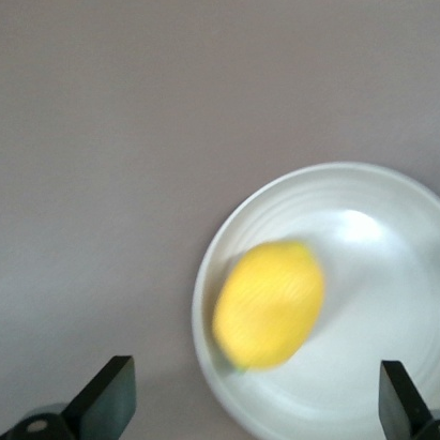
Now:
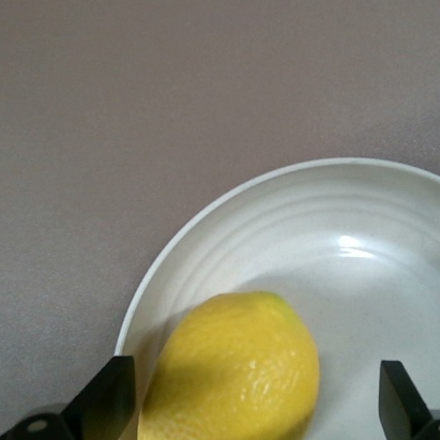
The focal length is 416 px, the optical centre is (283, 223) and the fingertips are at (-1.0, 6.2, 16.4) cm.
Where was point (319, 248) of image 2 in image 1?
[330, 219]
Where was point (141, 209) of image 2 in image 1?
[214, 186]
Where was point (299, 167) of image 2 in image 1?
[319, 168]
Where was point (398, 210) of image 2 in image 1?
[383, 199]
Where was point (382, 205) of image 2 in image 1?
[373, 195]
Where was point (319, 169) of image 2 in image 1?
[332, 170]
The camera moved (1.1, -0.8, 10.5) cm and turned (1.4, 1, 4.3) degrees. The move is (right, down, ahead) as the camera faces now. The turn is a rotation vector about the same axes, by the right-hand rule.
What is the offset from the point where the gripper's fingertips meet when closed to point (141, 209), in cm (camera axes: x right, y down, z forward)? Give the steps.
In image 1: (214, 186)
Lens distortion: small
With the camera's turn undone = (214, 186) rotated by (-1.4, -1, -4.3) degrees = (204, 202)
Shift in x = 204 - 141 = 63 px
Pixels from centre = 204 - 283 = -79 px
Depth = (focal length · move right - pixels from centre · move ahead) / shift = (416 · 1.1 - (-79) · 10.5) / 63 = (457.6 - (-829.5)) / 63 = 1287.1 / 63 = 20.4 cm
Right of the camera = (x - centre x) · depth / focal length = (141 - 283) · 20.4 / 416 = -7.0 cm
Down from the camera = (y - centre y) · depth / focal length = (209 - 223) · 20.4 / 416 = -0.7 cm
From the fingertips = (right, down, depth) - fingertips = (-7.0, -0.7, 20.4) - (-1.0, 6.2, 16.4) = (-6.0, -6.9, 4.0) cm
If I closed now, would that point be between the fingertips? no
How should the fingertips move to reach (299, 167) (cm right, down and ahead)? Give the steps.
In image 1: (319, 168)
Lens distortion: small
With the camera's turn undone = (319, 168) rotated by (-1.4, -1, -4.3) degrees = (308, 176)
Shift in x = 308 - 299 = 9 px, too small to triangulate
Depth by eye ≈ 17.7 cm
Right of the camera = (x - centre x) · depth / focal length = (299 - 283) · 17.7 / 416 = 0.7 cm
Down from the camera = (y - centre y) · depth / focal length = (167 - 223) · 17.7 / 416 = -2.4 cm
From the fingertips = (right, down, depth) - fingertips = (0.7, -2.4, 17.7) - (-1.0, 6.2, 16.4) = (1.7, -8.6, 1.3) cm
If I closed now, would that point be between the fingertips? no
